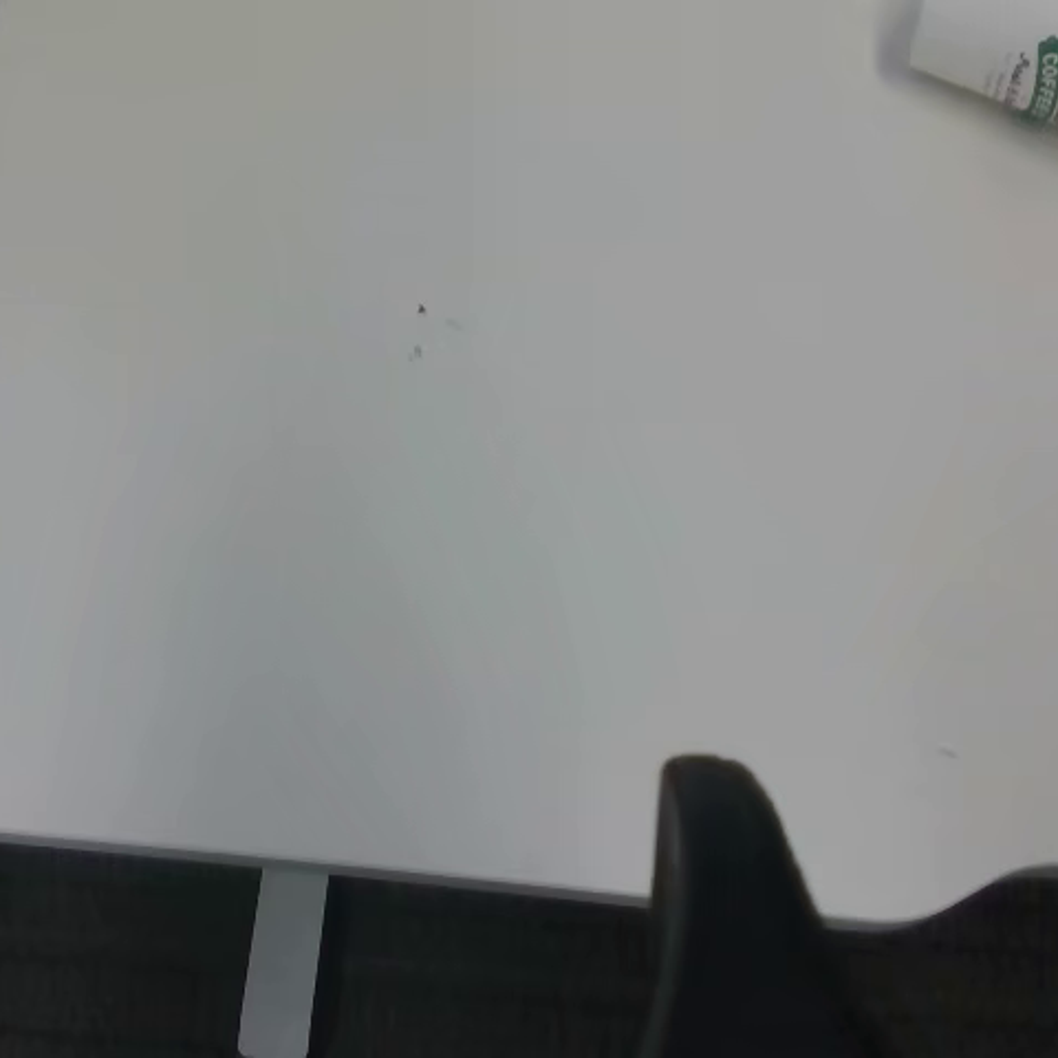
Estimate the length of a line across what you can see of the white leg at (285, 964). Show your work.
True size ~ 5.7 cm
Opposite edges: (249, 961), (315, 968)
Size in the image = sqrt((315 - 249)**2 + (968 - 961)**2) = 66 px
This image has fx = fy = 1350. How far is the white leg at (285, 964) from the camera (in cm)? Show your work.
Depth = focal length * true size / size in the image = 1350 * 5.7 / 66 = 116.6 cm
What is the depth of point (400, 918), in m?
1.198
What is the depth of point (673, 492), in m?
0.528
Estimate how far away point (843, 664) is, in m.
0.498
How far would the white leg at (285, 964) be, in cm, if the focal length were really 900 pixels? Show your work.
Depth = focal length * true size / size in the image = 900 * 5.7 / 66 = 77.7 cm
